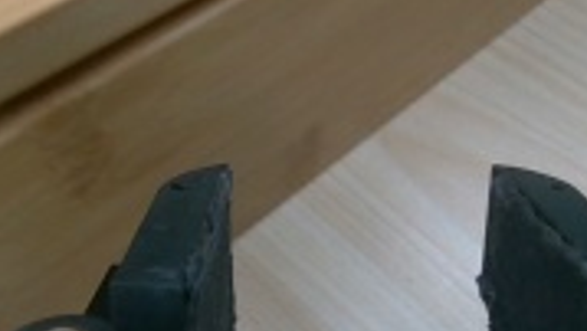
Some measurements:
The distance of the surface at [437, 113] from the surface at [365, 303] is about 65 millimeters.
From the viewpoint of this photo, the surface at [523, 116] is 207 millimeters away.
Seen from the camera, of the surface at [122, 73] and the surface at [329, 322] the further one is the surface at [329, 322].
As far as I can tell, the surface at [470, 299] is 171 millimeters from the camera.
Of the surface at [365, 303] and the surface at [454, 162], the shallower in depth is the surface at [365, 303].
